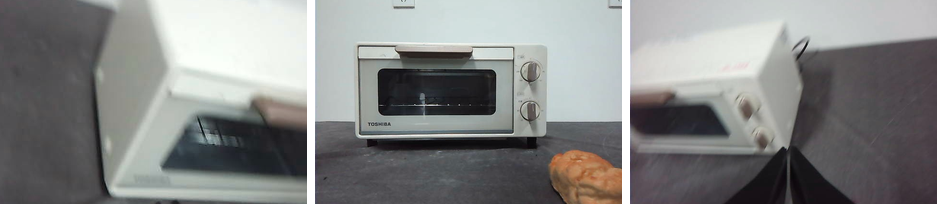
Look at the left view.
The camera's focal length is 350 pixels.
How much reach is still needed along the approach axis to get level with the oven at (239,106) (cm)? Roughly is fine.
17
Tell me whether the oven at (239,106) is left or right of the end effector.
right
